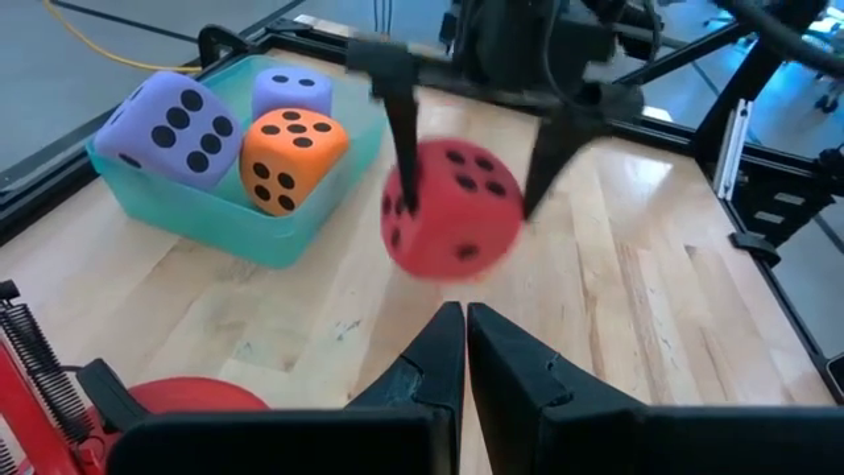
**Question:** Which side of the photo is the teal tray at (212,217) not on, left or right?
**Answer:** Right

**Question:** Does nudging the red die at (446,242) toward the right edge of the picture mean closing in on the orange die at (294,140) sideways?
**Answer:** No

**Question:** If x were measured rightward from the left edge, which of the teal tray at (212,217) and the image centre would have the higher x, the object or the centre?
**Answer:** The centre

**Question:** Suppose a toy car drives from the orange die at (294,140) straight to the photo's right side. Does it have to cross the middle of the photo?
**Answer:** Yes

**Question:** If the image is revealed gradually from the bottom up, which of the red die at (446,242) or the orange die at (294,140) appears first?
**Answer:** The red die

